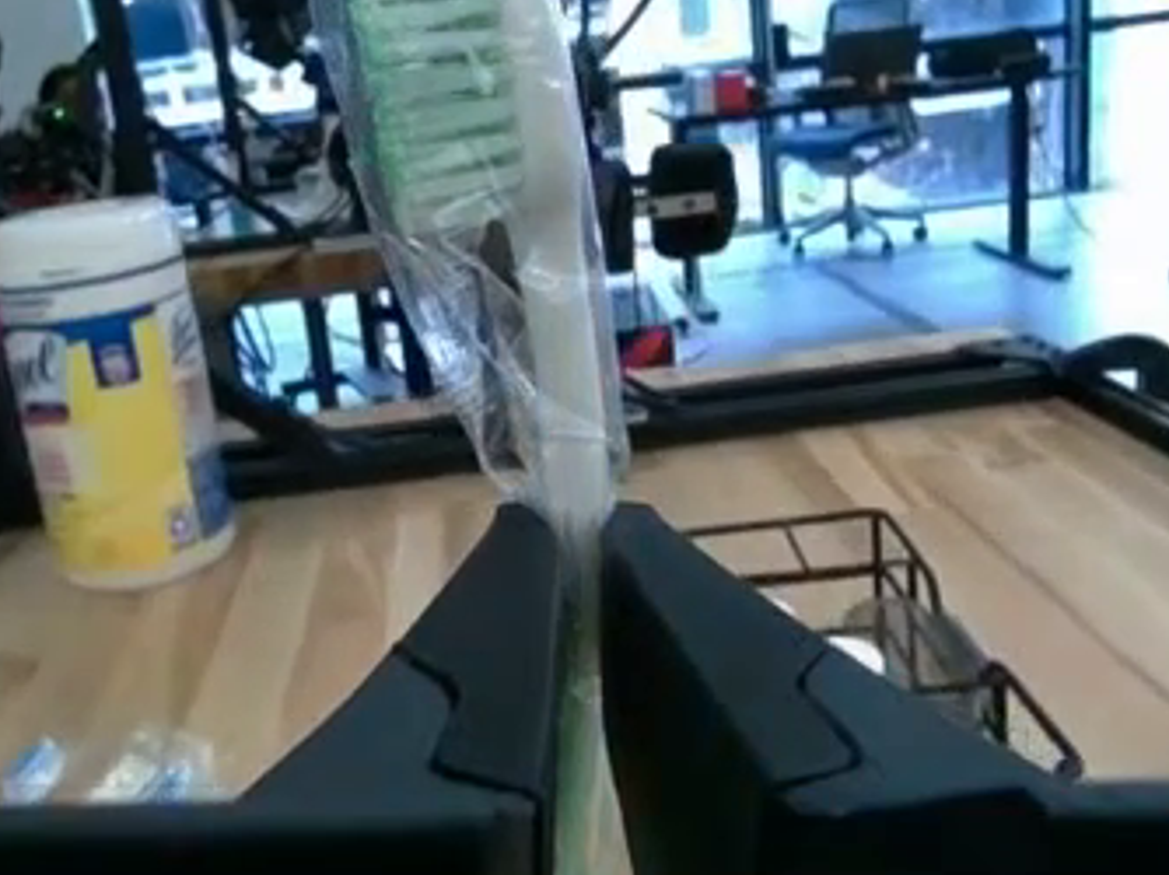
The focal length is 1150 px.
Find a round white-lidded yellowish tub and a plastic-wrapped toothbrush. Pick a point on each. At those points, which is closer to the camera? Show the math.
Round white-lidded yellowish tub: at (113, 383), depth ≈ 61.4 cm
Plastic-wrapped toothbrush: at (467, 71), depth ≈ 11.0 cm
Comparison: 11.0 < 61.4
Closer: plastic-wrapped toothbrush
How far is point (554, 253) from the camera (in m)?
0.109
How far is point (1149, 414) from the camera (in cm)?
67.9
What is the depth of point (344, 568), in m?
0.644
